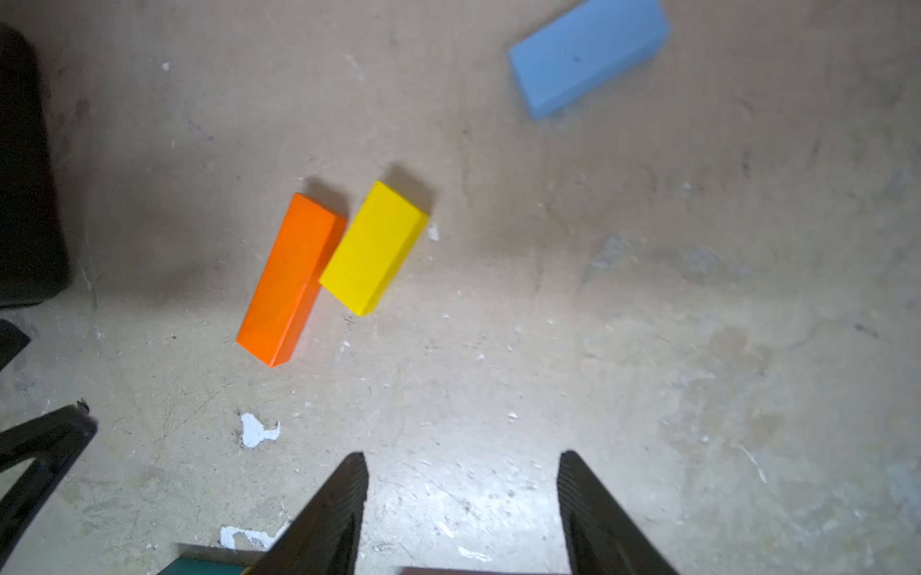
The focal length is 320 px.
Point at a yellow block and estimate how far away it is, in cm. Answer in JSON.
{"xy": [388, 224], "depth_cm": 16.4}
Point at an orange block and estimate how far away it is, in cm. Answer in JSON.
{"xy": [312, 230], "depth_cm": 17.5}
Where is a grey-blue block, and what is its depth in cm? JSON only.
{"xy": [609, 34], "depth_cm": 13.7}
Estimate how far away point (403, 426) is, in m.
0.182
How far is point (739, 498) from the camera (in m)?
0.145
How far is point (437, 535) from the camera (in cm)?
17.9
